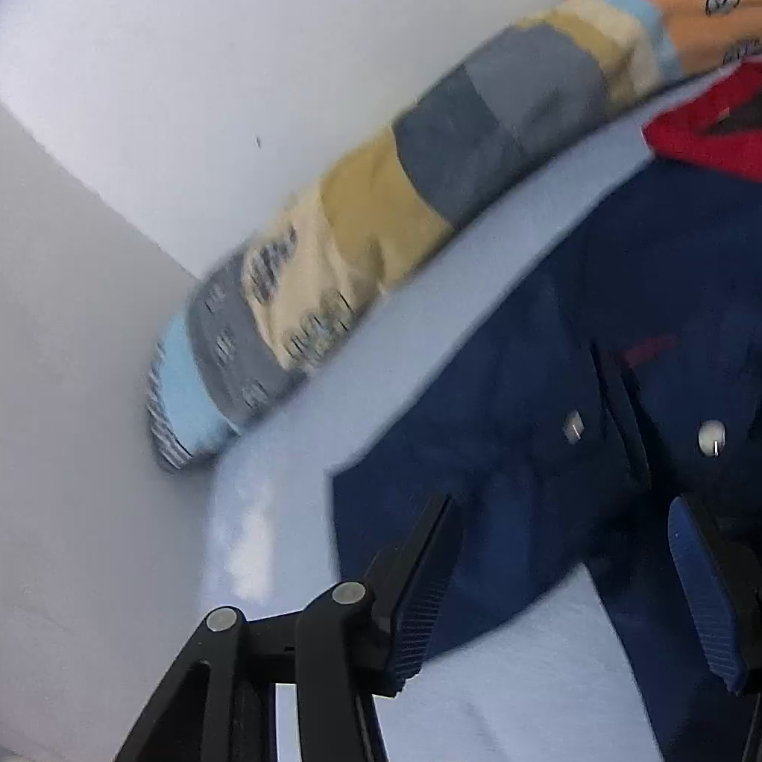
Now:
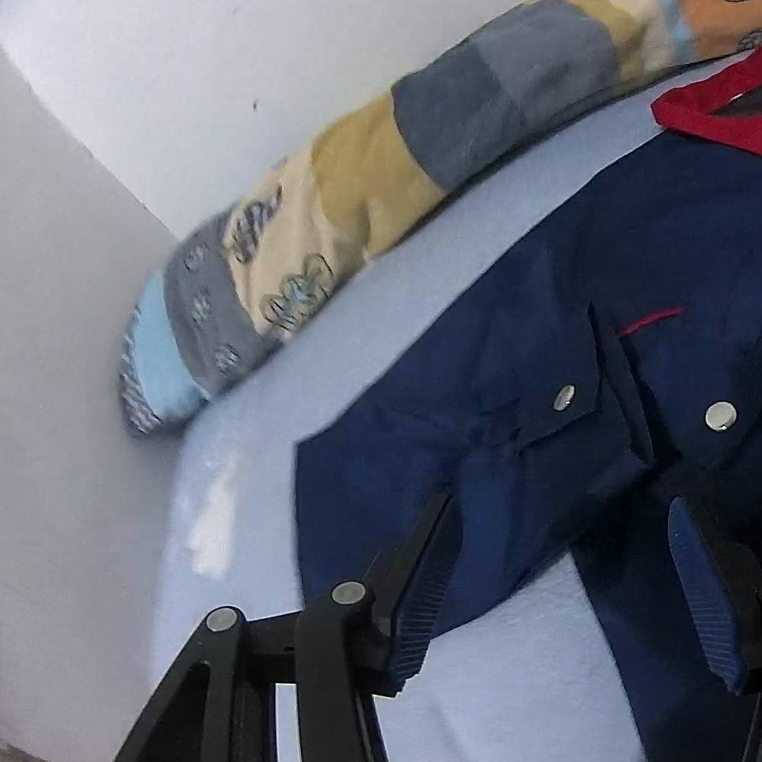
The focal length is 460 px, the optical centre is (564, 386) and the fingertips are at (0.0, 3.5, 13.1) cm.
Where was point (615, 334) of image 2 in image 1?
[614, 364]
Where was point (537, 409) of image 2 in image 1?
[548, 435]
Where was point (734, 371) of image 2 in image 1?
[723, 395]
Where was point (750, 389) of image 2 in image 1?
[739, 410]
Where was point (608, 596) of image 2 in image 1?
[619, 602]
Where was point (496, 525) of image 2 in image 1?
[518, 541]
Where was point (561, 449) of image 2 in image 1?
[571, 470]
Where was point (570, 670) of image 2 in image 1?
[590, 671]
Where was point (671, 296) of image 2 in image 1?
[667, 325]
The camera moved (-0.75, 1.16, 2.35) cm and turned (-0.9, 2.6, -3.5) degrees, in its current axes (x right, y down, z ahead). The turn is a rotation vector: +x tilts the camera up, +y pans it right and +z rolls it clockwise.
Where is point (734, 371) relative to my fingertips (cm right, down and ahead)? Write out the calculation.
Same point in image 1: (723, 395)
Lens distortion: small
With the camera's turn undone = (723, 395) rotated by (0.9, -2.6, 3.5) degrees = (699, 397)
Disparity in x = 699 − 734 = -35 px
Pixels from centre = 699 − 564 = 135 px
Depth = (focal length × move right − pixels from centre × move ahead) ÷ disparity = (460 × (-0.75) − 135 × 2.35) ÷ (-35) = (-345 − 317.25) ÷ (-35) = -662.25 ÷ (-35) = 18.9 cm
Right of the camera ≈ 7.3 cm
Down from the camera ≈ -0.6 cm
Offset = (right, down, depth) − fingertips = (7.3, -0.6, 18.9) − (0.0, 3.5, 13.1) = (7.3, -4.1, 5.8) cm
If I closed now, would that point be between the fingertips? no
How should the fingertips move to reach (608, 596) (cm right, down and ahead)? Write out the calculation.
Same point in image 1: (619, 602)
Lens distortion: large, but it mostly cancels out here
With the camera's turn undone = (619, 602) rotated by (0.9, -2.6, 3.5) degrees = (585, 595)
Disparity in x = 585 − 608 = -23 px
Pixels from centre = 585 − 564 = 21 px
Depth = (focal length × move right − pixels from centre × move ahead) ÷ disparity = (460 × (-0.75) − 21 × 2.35) ÷ (-23) = (-345 − 49.35) ÷ (-23) = -394.35 ÷ (-23) = 17.1 cm
Right of the camera ≈ 1.8 cm
Down from the camera ≈ 8.5 cm
Offset = (right, down, depth) − fingertips = (1.8, 8.5, 17.1) − (0.0, 3.5, 13.1) = (1.8, 5.0, 4.0) cm
If I closed now, would that point be between the fingertips? no
